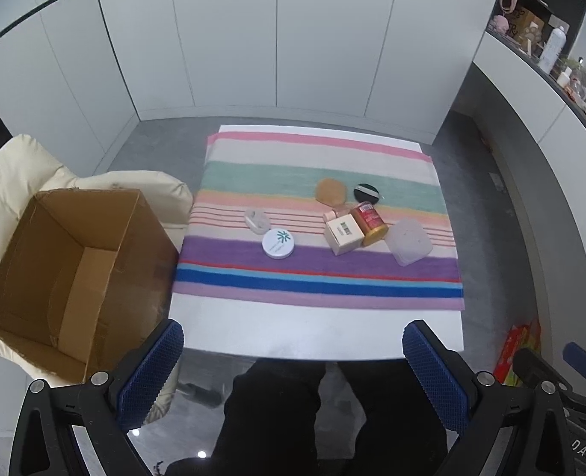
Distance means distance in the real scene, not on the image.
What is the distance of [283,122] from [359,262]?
1.12 metres

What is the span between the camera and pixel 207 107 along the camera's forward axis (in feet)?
4.29

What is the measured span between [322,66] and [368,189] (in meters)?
0.86

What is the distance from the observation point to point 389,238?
1.617 ft

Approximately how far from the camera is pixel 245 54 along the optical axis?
1010 millimetres

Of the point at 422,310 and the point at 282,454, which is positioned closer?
the point at 282,454

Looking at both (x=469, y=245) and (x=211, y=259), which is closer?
(x=211, y=259)

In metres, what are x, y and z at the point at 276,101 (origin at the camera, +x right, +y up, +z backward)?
(-0.088, 0.719, -1.253)

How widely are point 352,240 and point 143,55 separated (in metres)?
1.41

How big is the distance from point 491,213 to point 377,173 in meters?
1.04

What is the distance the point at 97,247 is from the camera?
0.49 m

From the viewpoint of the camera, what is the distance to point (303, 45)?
3.125 ft

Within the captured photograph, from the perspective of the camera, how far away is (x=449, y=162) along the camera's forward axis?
1283 mm

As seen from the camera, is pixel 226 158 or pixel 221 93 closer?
pixel 226 158

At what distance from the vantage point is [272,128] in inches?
25.08

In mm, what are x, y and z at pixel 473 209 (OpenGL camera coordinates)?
(939, 158, -1131)

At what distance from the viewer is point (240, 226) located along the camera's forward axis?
49.7 cm

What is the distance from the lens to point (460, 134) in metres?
1.44

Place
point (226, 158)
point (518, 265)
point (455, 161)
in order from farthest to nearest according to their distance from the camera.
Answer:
1. point (455, 161)
2. point (518, 265)
3. point (226, 158)

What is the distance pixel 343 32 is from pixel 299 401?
1.26 meters

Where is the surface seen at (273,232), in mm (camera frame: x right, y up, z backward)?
(-35, 9, -475)

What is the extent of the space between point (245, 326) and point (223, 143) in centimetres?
43.3

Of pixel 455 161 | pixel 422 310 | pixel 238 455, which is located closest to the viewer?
pixel 238 455
